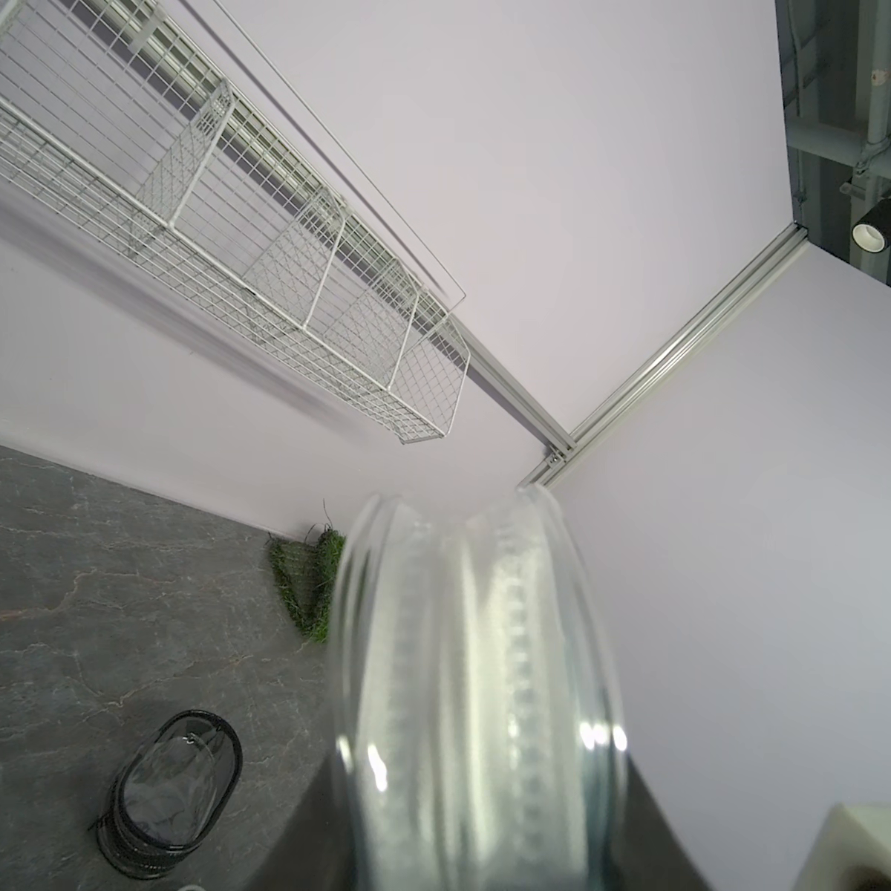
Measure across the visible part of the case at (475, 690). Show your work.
True size ≈ 3.8 cm
Edge pixels: (330, 697), (614, 685)
Size in pixels = √((614 - 330)² + (697 - 685)²) = 284 px
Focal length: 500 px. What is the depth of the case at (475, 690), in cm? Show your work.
Depth = focal length × true size / size in pixels = 500 × 3.8 / 284 = 6.7 cm
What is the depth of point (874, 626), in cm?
66.9
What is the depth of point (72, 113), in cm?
40.2
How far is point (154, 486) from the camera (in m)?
0.620
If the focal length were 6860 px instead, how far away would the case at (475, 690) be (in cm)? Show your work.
Depth = focal length × true size / size in pixels = 6860 × 3.8 / 284 = 91.8 cm
